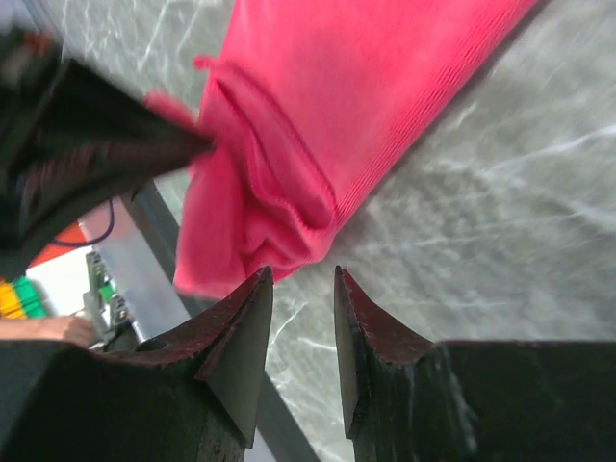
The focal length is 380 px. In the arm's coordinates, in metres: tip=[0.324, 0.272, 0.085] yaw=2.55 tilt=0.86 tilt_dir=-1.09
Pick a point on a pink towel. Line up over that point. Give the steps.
Pink towel: pixel (323, 89)
Spot straight below the gripper: (406, 218)
Offset right in the picture ≈ -0.050 m
Offset up in the picture ≈ 0.058 m
Picture right, in the arm's axes = (cos(yaw), sin(yaw)) = (cos(2.55), sin(2.55)) = (-0.830, 0.558)
Picture up, in the arm's axes = (-sin(yaw), cos(yaw)) = (-0.558, -0.830)
Move = offset right × picture right + offset up × picture up = -0.050 × (-0.830, 0.558) + 0.058 × (-0.558, -0.830) = (0.009, -0.076) m
New position = tip + move = (0.324, 0.272) + (0.009, -0.076) = (0.333, 0.196) m
Length of the move = √(0.009² + (-0.076)²) = 0.077 m
Lined up before moving (within 0.02 m)? 0.077 ≥ 0.02, so no
